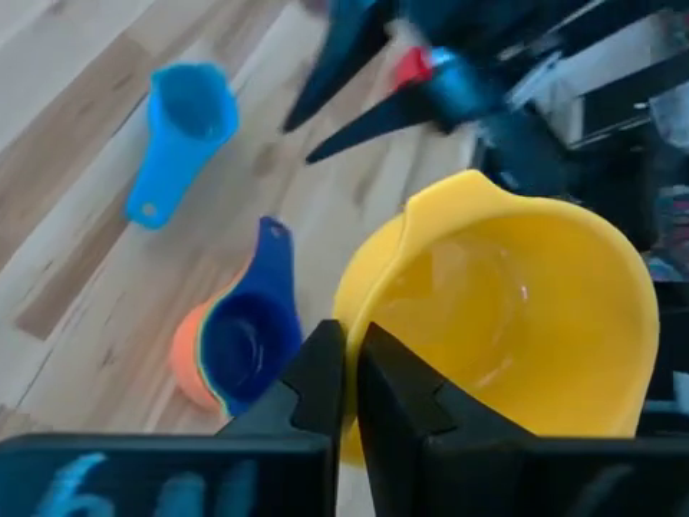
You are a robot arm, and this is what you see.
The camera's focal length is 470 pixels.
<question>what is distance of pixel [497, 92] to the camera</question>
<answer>0.195 metres</answer>
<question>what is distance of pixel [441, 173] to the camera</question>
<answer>0.604 metres</answer>
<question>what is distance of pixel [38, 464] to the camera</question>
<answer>0.034 metres</answer>
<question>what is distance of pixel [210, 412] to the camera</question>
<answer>0.328 metres</answer>
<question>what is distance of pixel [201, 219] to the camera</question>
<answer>0.361 metres</answer>
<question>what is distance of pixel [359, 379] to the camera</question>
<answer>0.091 metres</answer>
